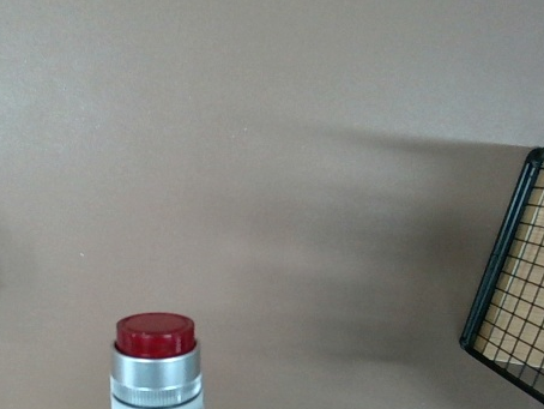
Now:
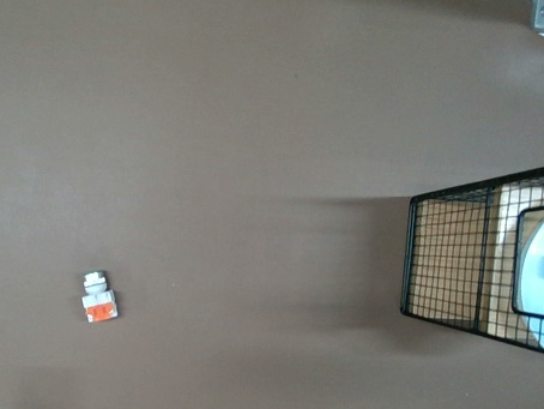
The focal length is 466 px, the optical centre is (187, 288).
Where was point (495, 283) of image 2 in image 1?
out of view
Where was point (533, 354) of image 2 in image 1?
out of view
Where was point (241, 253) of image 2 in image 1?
[207, 214]
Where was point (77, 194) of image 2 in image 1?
out of view
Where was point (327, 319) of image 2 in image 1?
[337, 342]
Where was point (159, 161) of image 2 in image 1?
[71, 13]
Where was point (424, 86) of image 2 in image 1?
out of view
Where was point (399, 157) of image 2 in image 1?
[531, 68]
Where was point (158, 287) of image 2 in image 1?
[55, 255]
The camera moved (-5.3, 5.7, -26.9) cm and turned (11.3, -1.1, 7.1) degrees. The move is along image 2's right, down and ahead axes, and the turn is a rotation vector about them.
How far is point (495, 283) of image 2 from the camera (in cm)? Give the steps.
Same point in image 1: out of view, so can't triangulate
Depth ≈ 45.9 cm
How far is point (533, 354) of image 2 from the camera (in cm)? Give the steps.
Same point in image 1: out of view, so can't triangulate
Depth ≈ 63.4 cm
